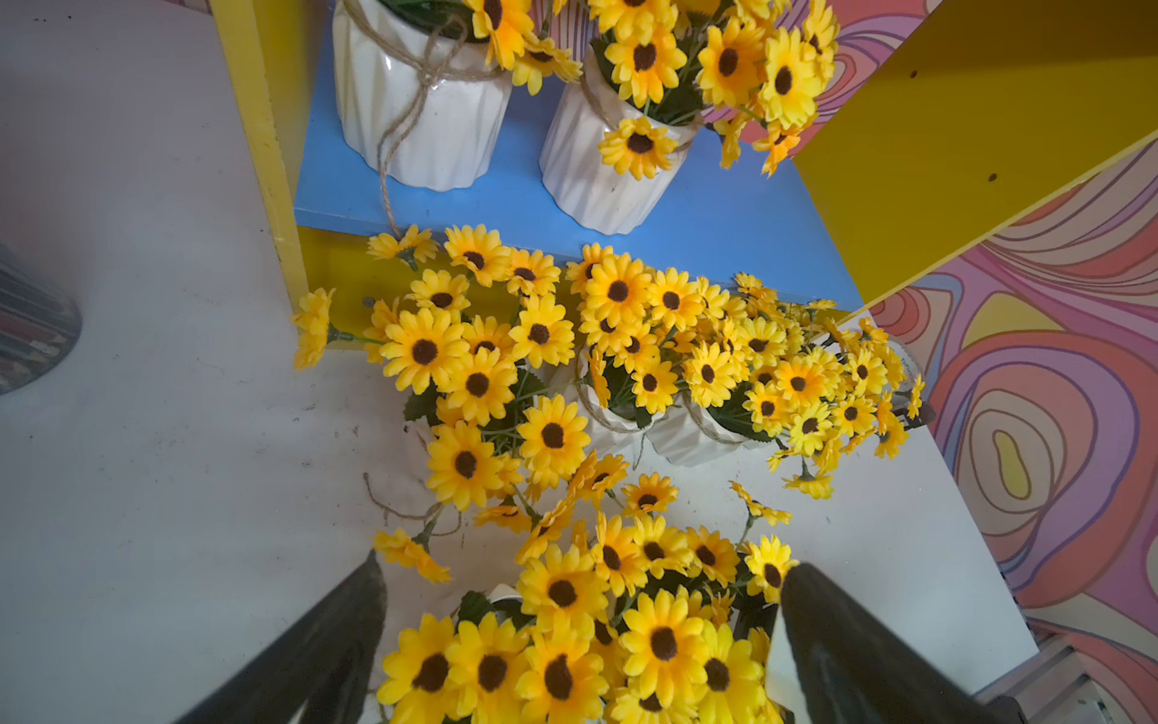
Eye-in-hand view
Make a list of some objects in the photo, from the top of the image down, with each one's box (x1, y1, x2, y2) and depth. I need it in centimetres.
- white ceramic pot: [333, 0, 512, 191], 22.1 cm
- yellow artificial flower: [695, 17, 764, 108], 19.5 cm
- yellow artificial flower: [759, 28, 824, 127], 18.6 cm
- yellow artificial flower: [604, 30, 688, 109], 19.3 cm
- yellow artificial flower: [512, 37, 583, 96], 19.0 cm
- white ceramic pot: [540, 51, 698, 235], 26.2 cm
- yellow artificial flower: [598, 116, 677, 180], 19.1 cm
- yellow artificial flower: [446, 224, 511, 287], 20.9 cm
- yellow artificial flower: [507, 249, 560, 296], 23.1 cm
- yellow artificial flower: [510, 294, 574, 368], 21.9 cm
- yellow artificial flower: [383, 308, 468, 394], 18.3 cm
- yellow artificial flower: [632, 357, 678, 415], 28.0 cm
- white ceramic pot: [647, 396, 768, 467], 36.4 cm
- yellow artificial flower: [592, 512, 649, 597], 19.1 cm
- yellow artificial flower: [687, 526, 739, 586], 21.9 cm
- yellow artificial flower: [745, 536, 799, 604], 22.5 cm
- yellow artificial flower: [620, 587, 707, 707], 17.7 cm
- yellow artificial flower: [377, 614, 458, 724], 15.3 cm

